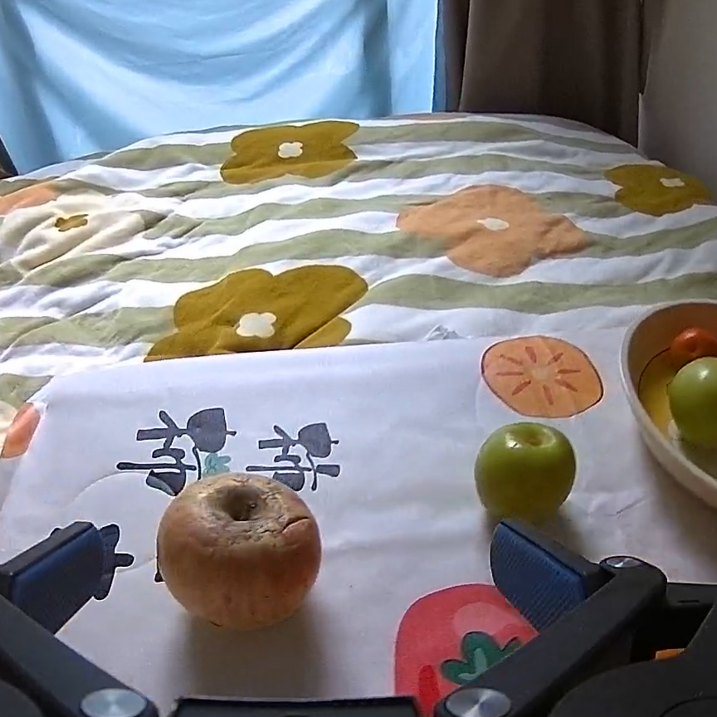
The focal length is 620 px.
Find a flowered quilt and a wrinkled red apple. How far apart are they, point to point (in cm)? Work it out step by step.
Flowered quilt: pixel (307, 244), depth ≈ 89.0 cm
Wrinkled red apple: pixel (238, 553), depth ≈ 24.2 cm
Difference in the image plane ≈ 27.9 cm
Depth difference = 89.0 − 24.2 = 64.8 cm
Distance = √(difference in the image plane² + depth difference²) = √(27.9² + 64.8²) = 70.6 cm
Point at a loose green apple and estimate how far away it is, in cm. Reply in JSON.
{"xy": [524, 470], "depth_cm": 28.4}
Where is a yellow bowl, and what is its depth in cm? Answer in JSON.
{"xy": [651, 431], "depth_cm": 30.0}
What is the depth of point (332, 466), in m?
0.352
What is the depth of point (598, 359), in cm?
39.8
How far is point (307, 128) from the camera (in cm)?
122.1
